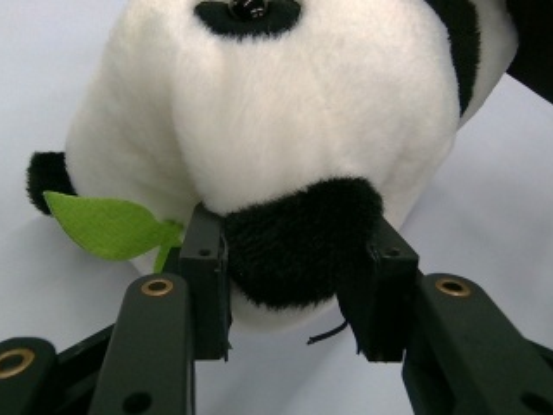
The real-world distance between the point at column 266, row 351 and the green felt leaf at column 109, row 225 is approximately 90 millimeters.
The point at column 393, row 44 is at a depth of 103 millimeters.
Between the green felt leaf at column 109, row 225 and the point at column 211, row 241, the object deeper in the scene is the green felt leaf at column 109, row 225.
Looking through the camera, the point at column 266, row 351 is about 160 millimeters away.
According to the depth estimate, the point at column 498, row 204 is 286 millimeters from the camera.
